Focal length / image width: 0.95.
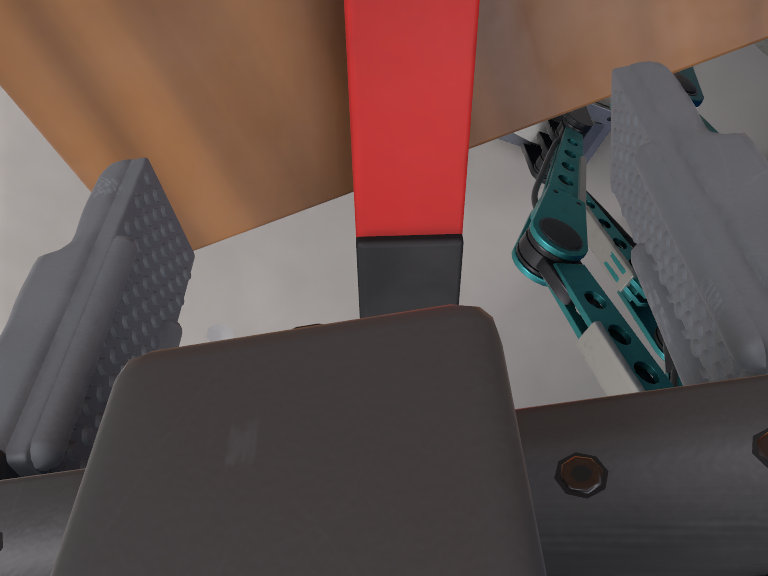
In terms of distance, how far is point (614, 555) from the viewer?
0.203ft

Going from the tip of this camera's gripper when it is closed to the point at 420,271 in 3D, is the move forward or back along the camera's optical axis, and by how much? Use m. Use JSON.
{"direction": "forward", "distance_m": 0.093}

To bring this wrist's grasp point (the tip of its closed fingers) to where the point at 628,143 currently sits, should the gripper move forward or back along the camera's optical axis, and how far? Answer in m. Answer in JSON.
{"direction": "back", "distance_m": 0.020}

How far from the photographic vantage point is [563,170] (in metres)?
0.998

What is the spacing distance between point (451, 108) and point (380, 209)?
41 millimetres

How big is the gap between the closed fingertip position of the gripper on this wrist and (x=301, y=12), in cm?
9.8

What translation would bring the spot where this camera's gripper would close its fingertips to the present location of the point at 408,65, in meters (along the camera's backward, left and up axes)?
(-0.047, -0.007, 0.037)

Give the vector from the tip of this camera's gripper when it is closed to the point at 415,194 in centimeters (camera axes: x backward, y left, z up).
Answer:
(-7.7, -1.0, 0.5)

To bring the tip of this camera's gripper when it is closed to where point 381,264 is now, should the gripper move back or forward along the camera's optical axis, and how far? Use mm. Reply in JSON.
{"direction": "forward", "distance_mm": 91}

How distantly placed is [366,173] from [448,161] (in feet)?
0.084

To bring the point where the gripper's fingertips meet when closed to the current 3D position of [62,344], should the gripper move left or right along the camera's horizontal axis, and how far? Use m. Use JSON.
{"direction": "left", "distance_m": 0.050}

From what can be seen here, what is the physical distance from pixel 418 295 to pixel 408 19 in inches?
3.83

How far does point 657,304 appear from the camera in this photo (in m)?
0.126

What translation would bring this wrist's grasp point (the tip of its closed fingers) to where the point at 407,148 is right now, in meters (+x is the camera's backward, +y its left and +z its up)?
(-0.065, -0.007, 0.017)

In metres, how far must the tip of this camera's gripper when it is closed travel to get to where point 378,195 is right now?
0.076

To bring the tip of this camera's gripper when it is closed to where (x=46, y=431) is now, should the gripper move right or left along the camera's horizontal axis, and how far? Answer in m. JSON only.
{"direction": "left", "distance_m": 0.047}

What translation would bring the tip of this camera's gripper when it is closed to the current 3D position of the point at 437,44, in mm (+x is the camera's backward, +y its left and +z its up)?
(-43, -15, 41)

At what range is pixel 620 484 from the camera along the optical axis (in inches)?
2.61

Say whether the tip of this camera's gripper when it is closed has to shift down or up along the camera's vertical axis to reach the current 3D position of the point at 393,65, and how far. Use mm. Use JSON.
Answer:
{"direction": "up", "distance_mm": 37}

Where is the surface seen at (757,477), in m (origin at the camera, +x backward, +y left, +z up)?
(-0.064, -0.033, -0.017)
